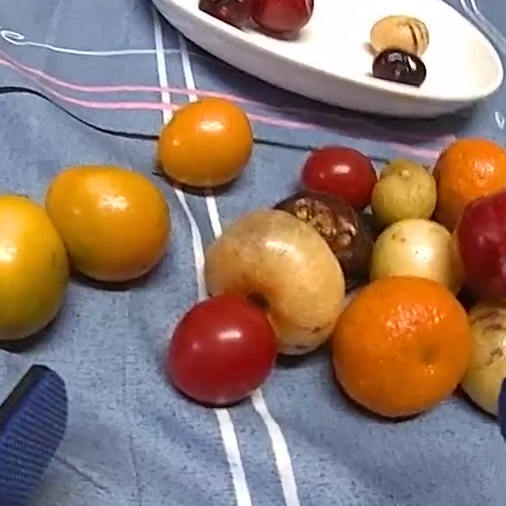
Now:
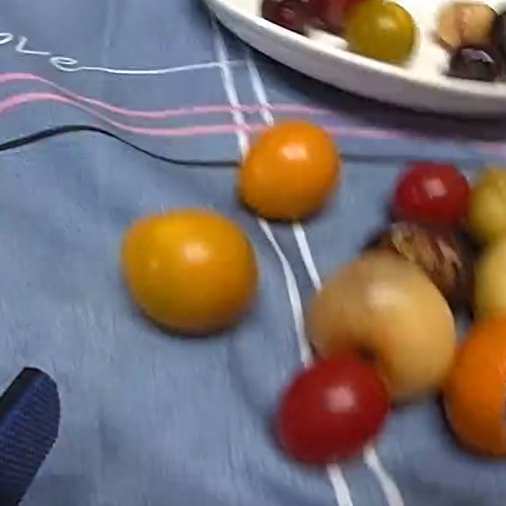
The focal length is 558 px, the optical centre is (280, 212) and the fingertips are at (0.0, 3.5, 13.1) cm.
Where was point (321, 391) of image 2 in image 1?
[210, 326]
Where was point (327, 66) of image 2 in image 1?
[254, 58]
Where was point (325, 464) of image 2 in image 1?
[212, 399]
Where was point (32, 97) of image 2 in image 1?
out of view
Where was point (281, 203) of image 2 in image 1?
[196, 170]
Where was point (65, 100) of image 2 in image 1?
[9, 64]
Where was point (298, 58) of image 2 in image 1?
[228, 49]
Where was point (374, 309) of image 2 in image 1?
[266, 254]
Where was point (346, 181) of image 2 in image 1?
[260, 159]
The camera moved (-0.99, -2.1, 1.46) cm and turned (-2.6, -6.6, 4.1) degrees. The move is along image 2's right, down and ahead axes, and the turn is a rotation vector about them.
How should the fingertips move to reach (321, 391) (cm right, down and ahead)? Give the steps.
Match in image 1: (210, 326)
Lens distortion: small
Without the rotation = (210, 326) rotated by (2.6, 6.6, -4.1) degrees = (282, 301)
Disparity in y = 301 - 391 = -90 px
Pixels from centre = 301 - 212 = 89 px
Depth = (focal length * move down - pixels from centre * move ahead) / disparity = (558 * (-2.1) - 89 * 1.46) / (-90) = (-1171.8 - 129.94) / (-90) = -1301.74 / (-90) = 14.5 cm
Right of the camera: about 1.1 cm
Down from the camera: about 4.8 cm
Offset = (right, down, depth) - fingertips = (1.1, 4.8, 14.5) - (0.0, 3.5, 13.1) = (1.1, 1.3, 1.4) cm
Would the fingertips close on that exact spot? maybe
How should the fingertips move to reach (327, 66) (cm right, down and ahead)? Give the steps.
Match in image 1: (254, 58)
Lens distortion: small
Without the rotation = (254, 58) rotated by (2.6, 6.6, -4.1) degrees = (306, 30)
Disparity in y = 30 - 66 = -36 px
Pixels from centre = 30 - 212 = -182 px
Depth = (focal length * move down - pixels from centre * move ahead) / disparity = (558 * (-2.1) - (-182) * 1.46) / (-36) = (-1171.8 - (-265.72)) / (-36) = -906.08 / (-36) = 25.2 cm
Right of the camera: about 2.2 cm
Down from the camera: about -6.7 cm
Offset = (right, down, depth) - fingertips = (2.2, -6.7, 25.2) - (0.0, 3.5, 13.1) = (2.2, -10.2, 12.1) cm
Would the fingertips close on that exact spot? no
